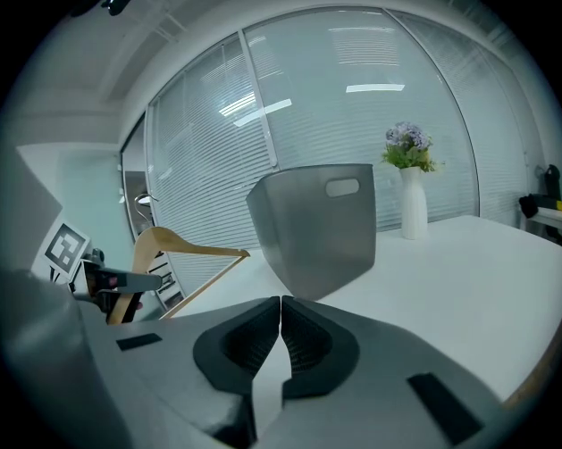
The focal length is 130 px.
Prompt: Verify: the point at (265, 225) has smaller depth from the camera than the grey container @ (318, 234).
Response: nope

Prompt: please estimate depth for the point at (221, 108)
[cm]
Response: Looks like 59.6 cm.

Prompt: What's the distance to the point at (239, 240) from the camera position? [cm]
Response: 70.1 cm, roughly.

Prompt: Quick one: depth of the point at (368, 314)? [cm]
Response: I'd estimate 16.6 cm.

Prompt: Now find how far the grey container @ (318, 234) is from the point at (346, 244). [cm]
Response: Somewhere around 6.7 cm.

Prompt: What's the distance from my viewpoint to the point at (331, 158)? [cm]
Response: 51.0 cm.

